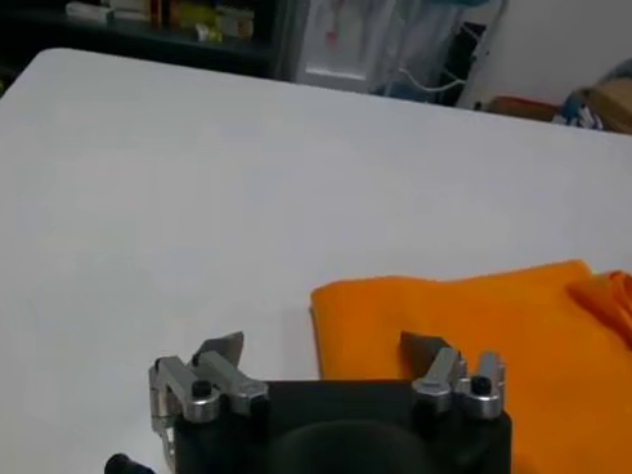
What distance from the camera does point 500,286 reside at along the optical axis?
0.35 m

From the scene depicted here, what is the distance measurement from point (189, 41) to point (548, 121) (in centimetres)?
185.2

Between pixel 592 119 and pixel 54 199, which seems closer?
pixel 54 199

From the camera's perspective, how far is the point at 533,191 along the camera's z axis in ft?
1.64

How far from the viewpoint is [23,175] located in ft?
1.07

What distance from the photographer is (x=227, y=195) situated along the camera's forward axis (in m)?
0.37

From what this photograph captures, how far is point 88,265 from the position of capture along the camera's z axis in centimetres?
27.8

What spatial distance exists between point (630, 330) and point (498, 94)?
2.15 meters

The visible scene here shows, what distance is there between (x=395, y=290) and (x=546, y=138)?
1.581 ft

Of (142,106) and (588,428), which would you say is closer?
(588,428)

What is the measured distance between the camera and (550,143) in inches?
24.55

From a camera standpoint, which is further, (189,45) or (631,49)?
(631,49)

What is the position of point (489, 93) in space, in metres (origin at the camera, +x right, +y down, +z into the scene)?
(0.889, -0.734, 2.180)

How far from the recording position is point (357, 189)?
417 millimetres

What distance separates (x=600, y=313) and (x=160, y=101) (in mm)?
465

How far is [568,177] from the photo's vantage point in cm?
55.0

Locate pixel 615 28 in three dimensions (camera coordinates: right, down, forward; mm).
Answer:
(1447, -1002, 2060)

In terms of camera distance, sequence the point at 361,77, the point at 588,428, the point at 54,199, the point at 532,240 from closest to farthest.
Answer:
the point at 588,428
the point at 54,199
the point at 532,240
the point at 361,77

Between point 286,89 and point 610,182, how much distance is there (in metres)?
0.45

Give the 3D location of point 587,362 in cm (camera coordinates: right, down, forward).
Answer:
(19.6, 9.1, 30.6)

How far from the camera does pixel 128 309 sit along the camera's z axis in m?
0.26

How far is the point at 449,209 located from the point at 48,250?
352mm

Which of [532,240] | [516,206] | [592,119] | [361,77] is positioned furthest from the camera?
[592,119]
